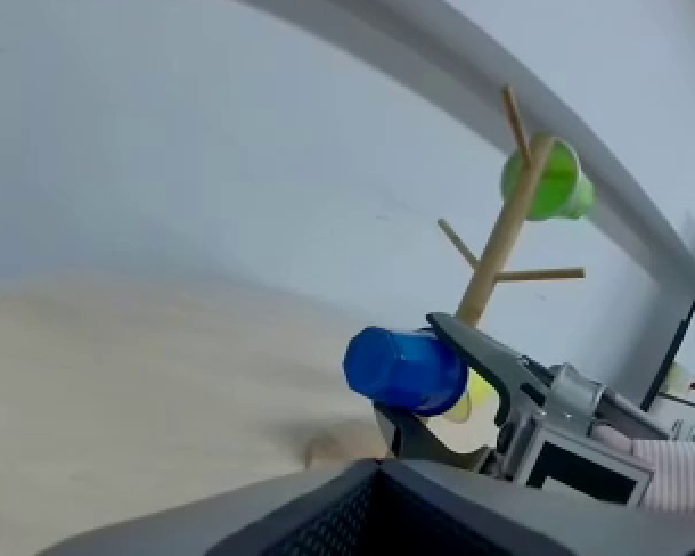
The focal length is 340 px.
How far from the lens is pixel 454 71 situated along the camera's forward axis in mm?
804

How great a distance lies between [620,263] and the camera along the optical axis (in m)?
1.195

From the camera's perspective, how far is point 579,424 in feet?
0.503

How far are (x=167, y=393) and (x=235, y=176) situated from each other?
55.6 cm

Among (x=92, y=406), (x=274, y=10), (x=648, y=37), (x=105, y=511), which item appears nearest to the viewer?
(x=105, y=511)

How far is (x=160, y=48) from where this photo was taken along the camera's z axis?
622 millimetres

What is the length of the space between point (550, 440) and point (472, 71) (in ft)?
3.172

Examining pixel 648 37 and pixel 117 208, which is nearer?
pixel 117 208

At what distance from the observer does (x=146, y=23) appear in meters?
0.597

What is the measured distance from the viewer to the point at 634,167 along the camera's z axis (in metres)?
0.886

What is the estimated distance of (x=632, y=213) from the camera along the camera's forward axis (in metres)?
1.124

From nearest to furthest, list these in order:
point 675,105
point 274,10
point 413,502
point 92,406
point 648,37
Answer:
point 413,502
point 92,406
point 274,10
point 648,37
point 675,105

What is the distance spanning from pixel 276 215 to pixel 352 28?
481 millimetres

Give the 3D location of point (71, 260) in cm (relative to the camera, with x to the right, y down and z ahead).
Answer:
(-62.3, -3.9, 67.6)

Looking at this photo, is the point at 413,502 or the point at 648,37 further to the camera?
the point at 648,37

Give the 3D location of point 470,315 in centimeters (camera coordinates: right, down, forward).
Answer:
(10.0, 3.1, 26.9)

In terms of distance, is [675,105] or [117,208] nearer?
[117,208]

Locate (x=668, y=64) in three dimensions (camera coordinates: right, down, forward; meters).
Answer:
(1.174, -0.811, 0.846)

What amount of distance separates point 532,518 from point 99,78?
92.4 centimetres

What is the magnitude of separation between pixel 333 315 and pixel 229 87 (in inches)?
22.01

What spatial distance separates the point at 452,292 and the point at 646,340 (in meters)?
1.383

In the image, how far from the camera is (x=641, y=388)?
5.171 ft

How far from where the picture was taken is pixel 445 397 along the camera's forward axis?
0.234 metres
